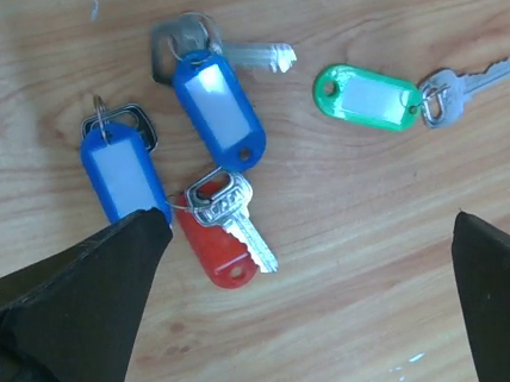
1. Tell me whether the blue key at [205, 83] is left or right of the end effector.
left
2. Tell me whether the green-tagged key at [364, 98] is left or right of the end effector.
right
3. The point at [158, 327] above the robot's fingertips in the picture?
no
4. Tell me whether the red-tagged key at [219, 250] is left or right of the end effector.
left
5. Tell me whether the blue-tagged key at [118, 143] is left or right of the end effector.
left
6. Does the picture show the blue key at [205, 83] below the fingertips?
no
